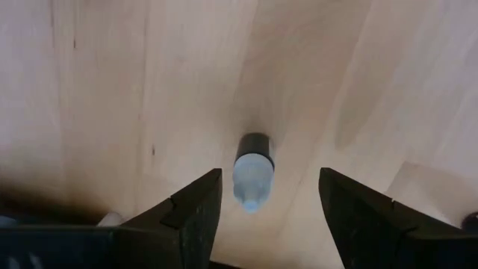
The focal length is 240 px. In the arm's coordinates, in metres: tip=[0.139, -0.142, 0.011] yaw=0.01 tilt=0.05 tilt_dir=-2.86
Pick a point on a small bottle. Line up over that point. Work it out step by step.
Small bottle: pixel (252, 174)
Going straight down, the gripper lands at: (263, 179)
Offset right in the image ~ -0.005 m
Offset up in the image ~ 0.009 m
Image right, in the arm's axes = (cos(yaw), sin(yaw)) = (cos(0.01), sin(0.01)) = (1.000, 0.010)
Image up, in the arm's axes = (-sin(yaw), cos(yaw)) = (-0.010, 1.000)
Move = offset right * image right + offset up * image up = -0.005 * (1.000, 0.010) + 0.009 * (-0.010, 1.000) = (-0.005, 0.009) m
New position = tip + move = (0.139, -0.142) + (-0.005, 0.009) = (0.134, -0.133) m
Distance to move = sqrt((-0.005)**2 + 0.009**2) = 0.010 m
Lined up to begin with (within 0.02 m)? 0.010 < 0.02, so yes
